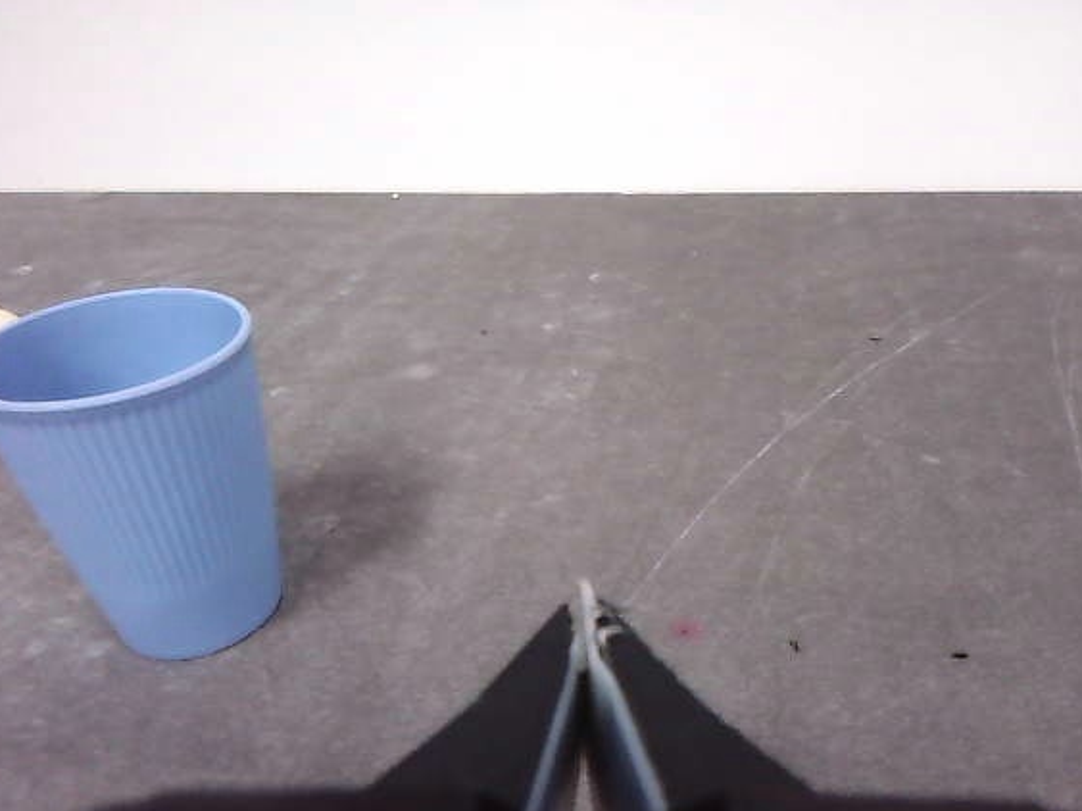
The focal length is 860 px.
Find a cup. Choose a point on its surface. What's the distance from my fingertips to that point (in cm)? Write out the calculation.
Where the fingertips would meet: at (585, 626), depth: about 13.4 cm
Cup: at (135, 467), depth: about 24.3 cm
Ahead = object depth - fingertip depth = 24.3 - 13.4 = 10.9 cm
Right of the fingertips: about -12.6 cm
Down from the fingertips: about -2.3 cm
Distance = sqrt(ahead^2 + right^2 + down^2) = sqrt(10.9^2 + (-12.6)^2 + (-2.3)^2) = 16.8 cm
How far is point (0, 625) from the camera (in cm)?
30.8
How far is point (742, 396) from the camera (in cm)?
42.7
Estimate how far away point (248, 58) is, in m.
0.691
